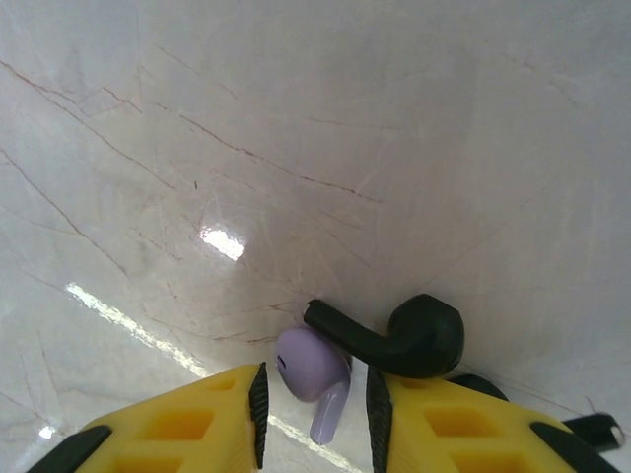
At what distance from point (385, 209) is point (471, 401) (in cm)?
3.9

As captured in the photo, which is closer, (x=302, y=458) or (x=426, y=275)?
(x=426, y=275)

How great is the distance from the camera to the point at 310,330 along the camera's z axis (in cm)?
8.9

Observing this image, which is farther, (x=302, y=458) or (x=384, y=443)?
(x=302, y=458)

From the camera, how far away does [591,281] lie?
0.075 meters

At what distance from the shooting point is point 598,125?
6.6 cm

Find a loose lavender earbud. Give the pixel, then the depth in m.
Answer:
(311, 368), 0.085 m

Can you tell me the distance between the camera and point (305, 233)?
8.2 cm

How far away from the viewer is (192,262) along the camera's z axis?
9.0 centimetres

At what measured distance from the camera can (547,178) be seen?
0.230 ft

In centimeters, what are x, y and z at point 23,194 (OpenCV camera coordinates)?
(-6.9, -1.0, 9.2)

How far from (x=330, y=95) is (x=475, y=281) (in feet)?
0.155

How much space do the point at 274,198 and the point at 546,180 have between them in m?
0.052

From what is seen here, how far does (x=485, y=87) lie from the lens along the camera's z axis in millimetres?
67

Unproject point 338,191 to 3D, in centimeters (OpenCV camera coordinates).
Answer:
(0.6, -0.9, 7.8)

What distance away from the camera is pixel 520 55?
6.4 cm

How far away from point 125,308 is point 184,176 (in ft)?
0.133
